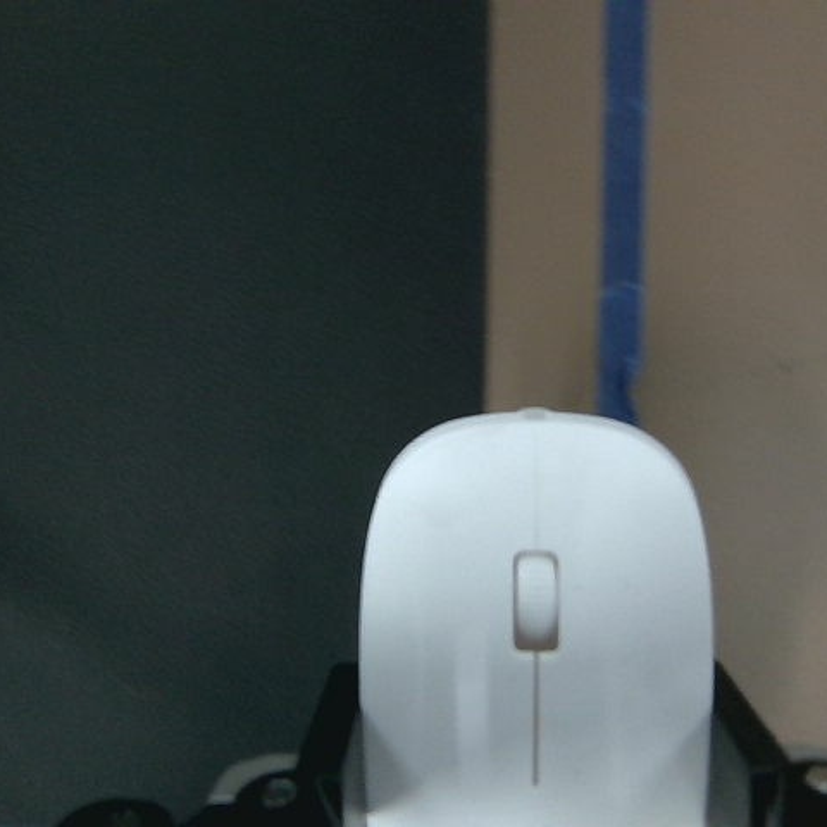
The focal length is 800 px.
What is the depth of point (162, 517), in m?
0.190
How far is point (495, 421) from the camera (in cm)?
13.5
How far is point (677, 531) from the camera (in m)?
0.131
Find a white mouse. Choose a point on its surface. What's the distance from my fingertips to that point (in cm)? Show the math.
Where the fingertips would meet: at (524, 702), depth ≈ 16.0 cm
White mouse: at (536, 646), depth ≈ 13.2 cm
Forward = object depth - fingertip depth = 13.2 - 16.0 = -2.8 cm
Right of the fingertips ≈ 0.0 cm
Down from the fingertips ≈ -1.9 cm
Distance = √(forward² + right² + down²) = √((-2.8)² + 0.0² + (-1.9)²) = 3.4 cm
